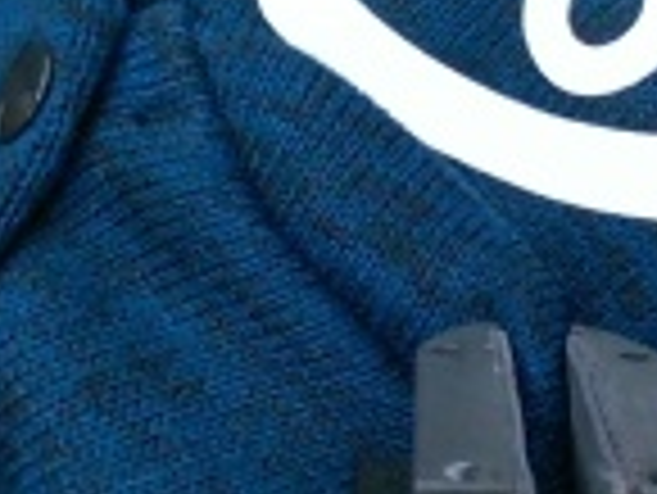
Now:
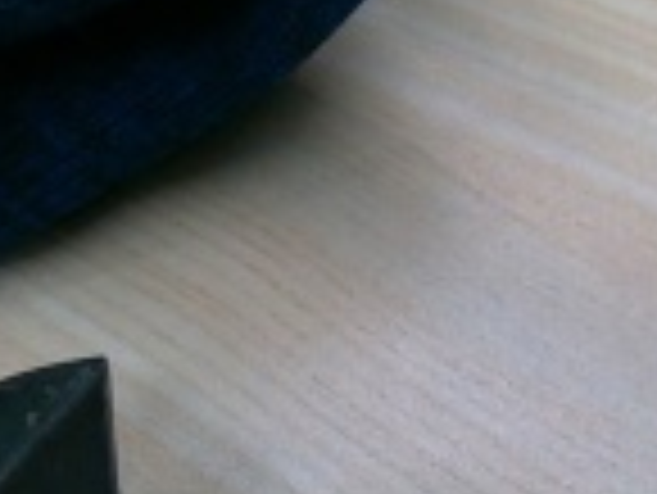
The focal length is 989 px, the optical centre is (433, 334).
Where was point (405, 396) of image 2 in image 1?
out of view
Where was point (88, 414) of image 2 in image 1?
on the gripper
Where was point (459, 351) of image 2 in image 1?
out of view
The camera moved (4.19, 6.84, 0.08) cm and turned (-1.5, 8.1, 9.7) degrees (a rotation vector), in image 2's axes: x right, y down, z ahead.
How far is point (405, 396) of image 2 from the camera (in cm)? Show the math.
Same point in image 1: out of view, so can't triangulate
Depth ≈ 11.1 cm
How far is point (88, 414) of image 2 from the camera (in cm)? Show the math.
Same point in image 1: it moves with the camera, so can't triangulate
Depth ≈ 7.8 cm
